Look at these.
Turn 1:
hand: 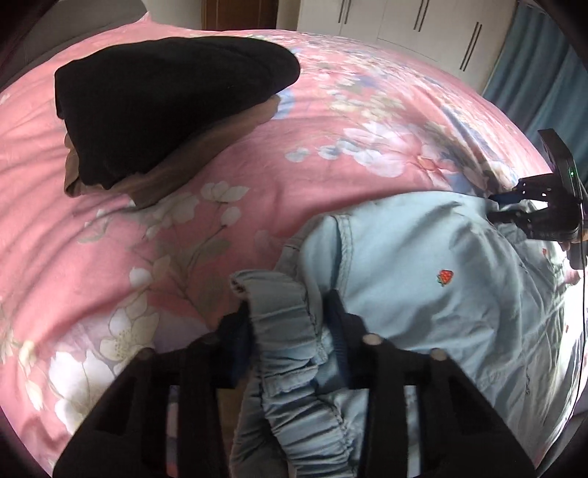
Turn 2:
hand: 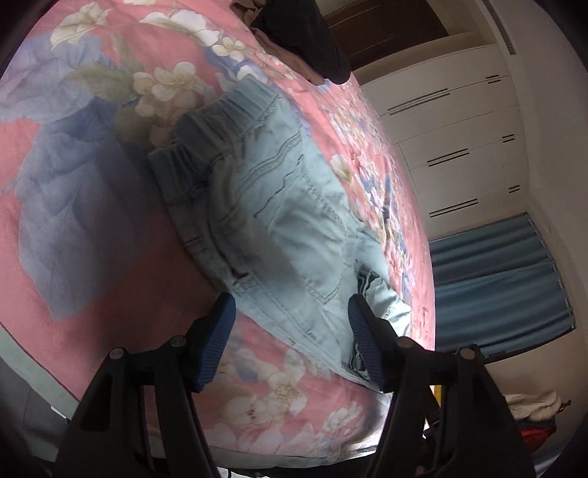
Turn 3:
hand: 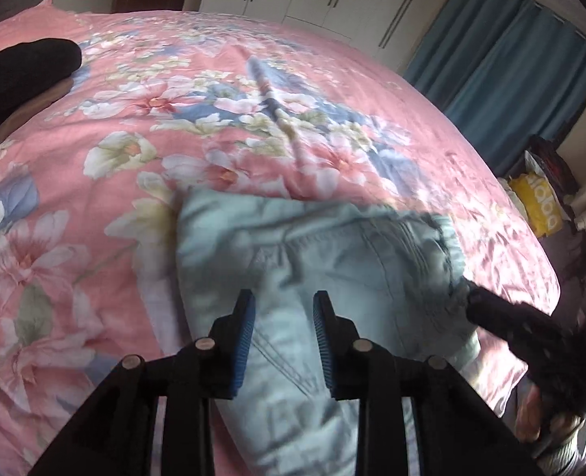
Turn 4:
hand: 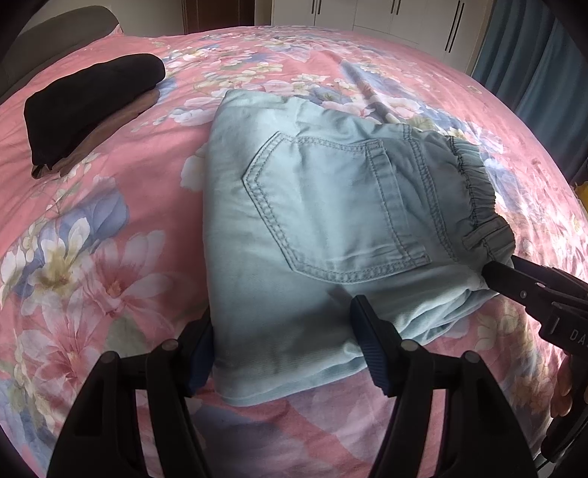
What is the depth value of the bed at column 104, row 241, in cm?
14.0 cm
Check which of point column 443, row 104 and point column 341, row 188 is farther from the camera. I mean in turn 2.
point column 443, row 104
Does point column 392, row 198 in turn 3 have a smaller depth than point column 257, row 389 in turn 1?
no
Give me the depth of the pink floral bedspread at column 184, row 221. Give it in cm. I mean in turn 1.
14.5 cm
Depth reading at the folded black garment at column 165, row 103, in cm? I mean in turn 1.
13.2 cm
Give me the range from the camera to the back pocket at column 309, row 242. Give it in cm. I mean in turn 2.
18.8 cm
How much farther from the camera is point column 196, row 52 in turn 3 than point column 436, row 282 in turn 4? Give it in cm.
24.7 cm
